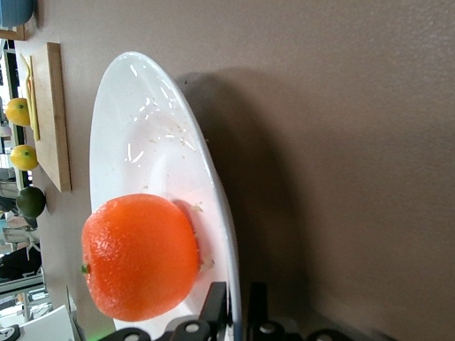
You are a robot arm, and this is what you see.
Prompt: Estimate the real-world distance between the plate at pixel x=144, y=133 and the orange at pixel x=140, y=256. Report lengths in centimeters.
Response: 9.4 cm

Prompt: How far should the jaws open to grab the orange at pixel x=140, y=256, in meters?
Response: 0.060 m

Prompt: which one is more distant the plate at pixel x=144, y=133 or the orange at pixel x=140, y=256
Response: The plate

